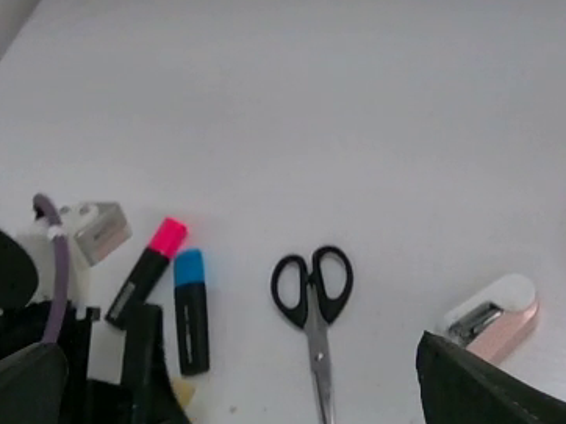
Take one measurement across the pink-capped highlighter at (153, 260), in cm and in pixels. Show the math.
Physical size ≈ 10.3 cm
Endpoints: (113, 325), (178, 222)
Apparent size = √((178 − 113)² + (325 − 222)²) = 122 px
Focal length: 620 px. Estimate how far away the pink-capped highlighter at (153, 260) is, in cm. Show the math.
Distance from the camera = focal length × physical size / apparent size = 620 × 10.3 / 122 = 52.3 cm
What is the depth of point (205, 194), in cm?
55.8
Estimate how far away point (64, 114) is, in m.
0.695
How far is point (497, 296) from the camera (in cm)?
38.9
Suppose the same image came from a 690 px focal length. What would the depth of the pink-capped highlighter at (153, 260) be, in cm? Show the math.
Distance from the camera = focal length × physical size / apparent size = 690 × 10.3 / 122 = 58.3 cm
